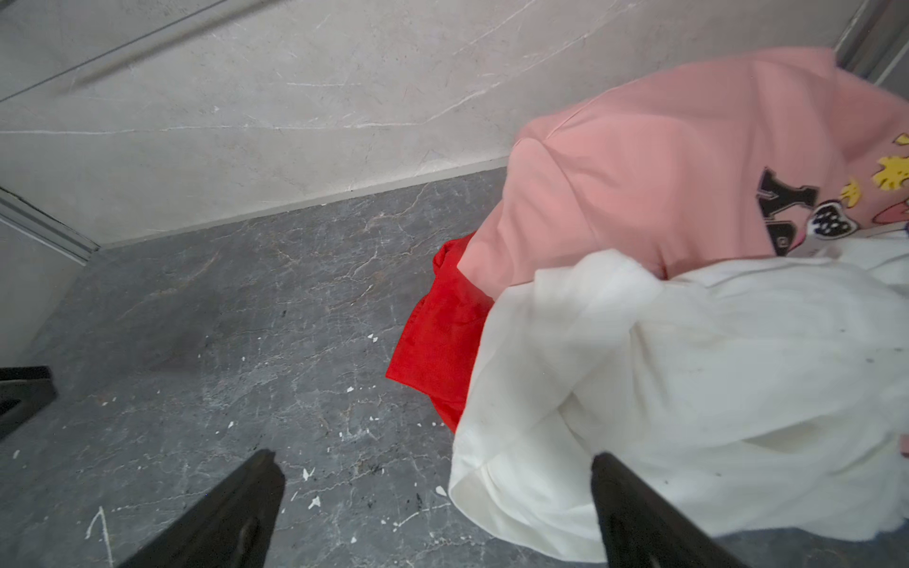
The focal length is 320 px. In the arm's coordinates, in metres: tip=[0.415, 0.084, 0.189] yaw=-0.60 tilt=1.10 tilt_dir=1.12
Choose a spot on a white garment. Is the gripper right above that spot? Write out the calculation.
White garment: pixel (689, 368)
Where the gripper would land: (487, 492)
Offset right in the picture ≈ 0.109 m
Offset up in the picture ≈ 0.043 m
Picture right, in the arm's axes = (cos(yaw), sin(yaw)) = (cos(-0.60), sin(-0.60)) = (0.825, -0.565)
Picture up, in the arm's axes = (-sin(yaw), cos(yaw)) = (0.565, 0.825)
Move = offset right * picture right + offset up * picture up = 0.109 * (0.825, -0.565) + 0.043 * (0.565, 0.825) = (0.114, -0.026) m
Goal = tip + move = (0.415, 0.084) + (0.114, -0.026) = (0.529, 0.058) m
Distance to move = sqrt(0.114^2 + (-0.026)^2) = 0.117 m
Lined up (within 0.02 m)? 0.117 >= 0.02, so no
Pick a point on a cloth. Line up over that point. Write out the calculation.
Cloth: pixel (438, 343)
Where the gripper would land: (487, 492)
Offset right in the picture ≈ -0.034 m
Offset up in the picture ≈ 0.103 m
Picture right, in the arm's axes = (cos(yaw), sin(yaw)) = (cos(-0.60), sin(-0.60)) = (0.825, -0.565)
Picture up, in the arm's axes = (-sin(yaw), cos(yaw)) = (0.565, 0.825)
Move = offset right * picture right + offset up * picture up = -0.034 * (0.825, -0.565) + 0.103 * (0.565, 0.825) = (0.030, 0.104) m
Goal = tip + move = (0.415, 0.084) + (0.030, 0.104) = (0.445, 0.188) m
Distance to move = sqrt(0.030^2 + 0.104^2) = 0.108 m
Lined up already (within 0.02 m)? 0.108 >= 0.02, so no
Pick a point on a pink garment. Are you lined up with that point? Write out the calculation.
Pink garment: pixel (639, 172)
Where the gripper would land: (487, 492)
Offset right in the picture ≈ 0.125 m
Offset up in the picture ≈ 0.162 m
Picture right, in the arm's axes = (cos(yaw), sin(yaw)) = (cos(-0.60), sin(-0.60)) = (0.825, -0.565)
Picture up, in the arm's axes = (-sin(yaw), cos(yaw)) = (0.565, 0.825)
Move = offset right * picture right + offset up * picture up = 0.125 * (0.825, -0.565) + 0.162 * (0.565, 0.825) = (0.195, 0.063) m
Goal = tip + move = (0.415, 0.084) + (0.195, 0.063) = (0.610, 0.147) m
Distance to move = sqrt(0.195^2 + 0.063^2) = 0.205 m
Lined up (within 0.02 m)? 0.205 >= 0.02, so no
